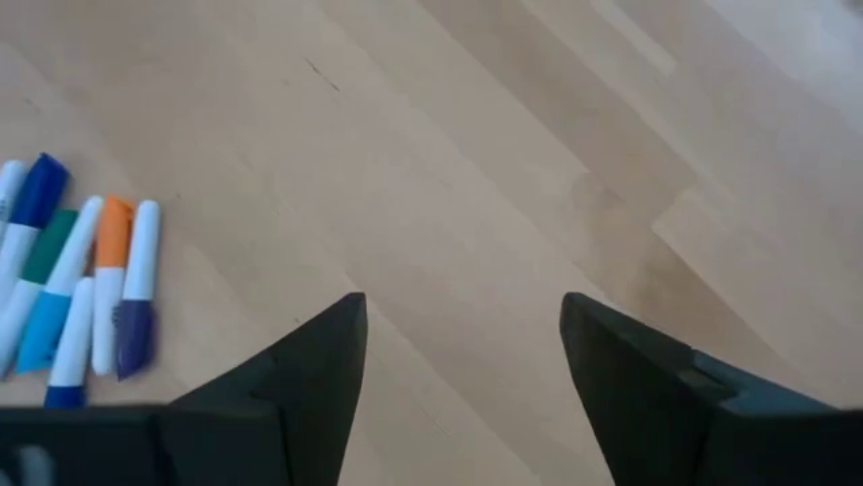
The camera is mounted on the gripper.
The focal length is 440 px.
- the purple-capped marker seen at (136, 316) along-axis offset from the gripper tips: 87 mm
- left-right and up-down from the gripper axis to the purple-capped marker seen at (136, 316): 153 mm left and 51 mm down
- fingertips → the smooth white dry-erase marker seen at (46, 319): 216 mm
- forward reach from the fingertips to the blue-capped white marker seen at (37, 200): 114 mm
- sideways alignment to the blue-capped white marker seen at (37, 200): 208 mm left
